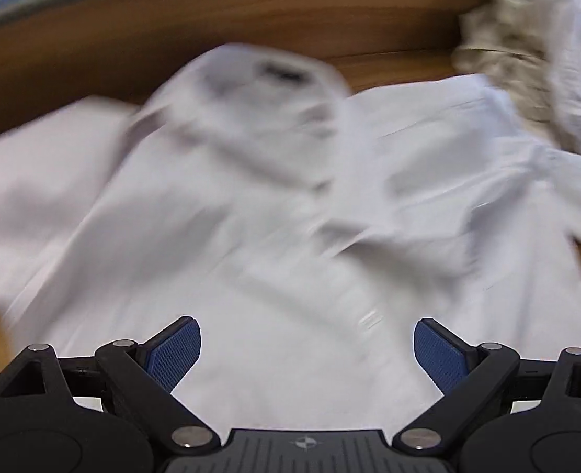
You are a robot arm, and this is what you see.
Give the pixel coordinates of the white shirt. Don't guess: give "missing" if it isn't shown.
266,213

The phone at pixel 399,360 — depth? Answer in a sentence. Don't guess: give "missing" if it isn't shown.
missing

